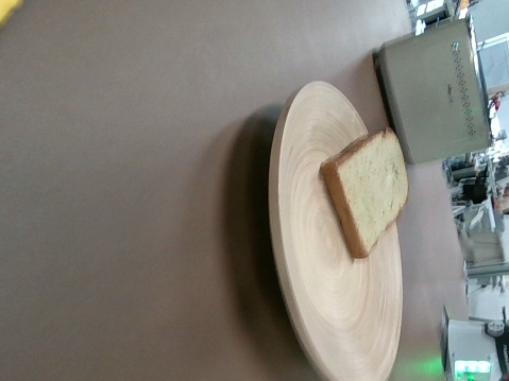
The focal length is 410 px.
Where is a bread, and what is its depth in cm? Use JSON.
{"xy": [366, 175], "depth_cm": 47.3}
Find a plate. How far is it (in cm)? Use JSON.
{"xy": [342, 299], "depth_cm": 42.3}
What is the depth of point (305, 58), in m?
0.489
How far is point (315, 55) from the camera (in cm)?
51.8
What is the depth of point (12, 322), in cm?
16.3
